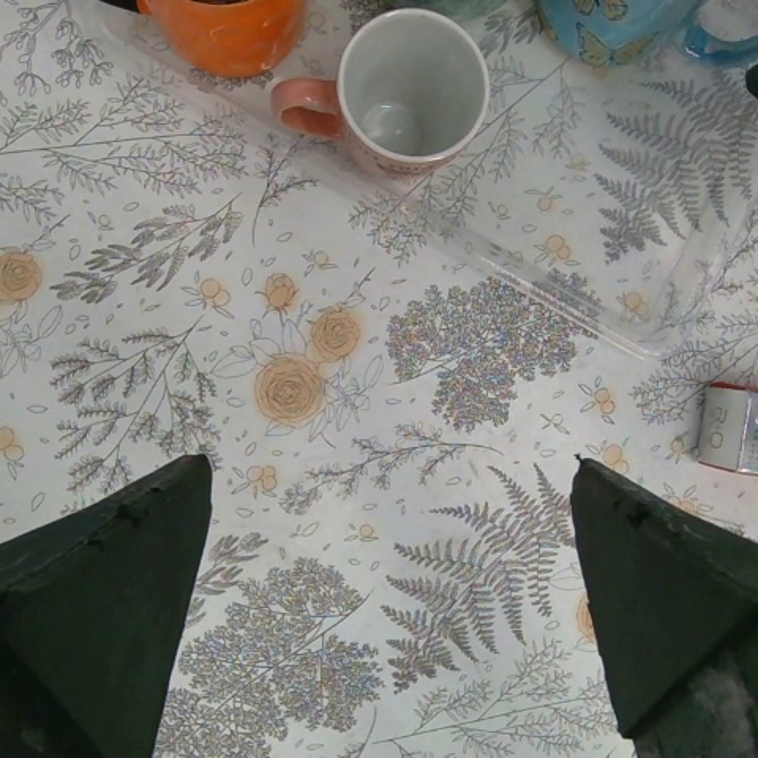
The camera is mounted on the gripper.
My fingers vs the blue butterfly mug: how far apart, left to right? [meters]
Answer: 0.124 right
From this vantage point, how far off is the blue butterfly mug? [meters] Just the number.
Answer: 0.362
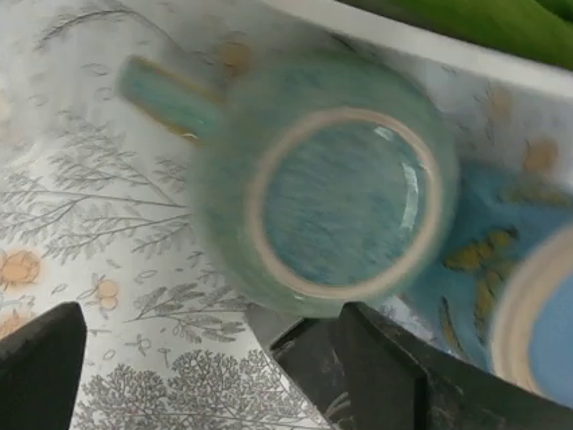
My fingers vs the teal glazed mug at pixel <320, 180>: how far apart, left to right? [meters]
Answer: 0.039 right
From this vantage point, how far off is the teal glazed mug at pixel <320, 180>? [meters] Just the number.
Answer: 0.207
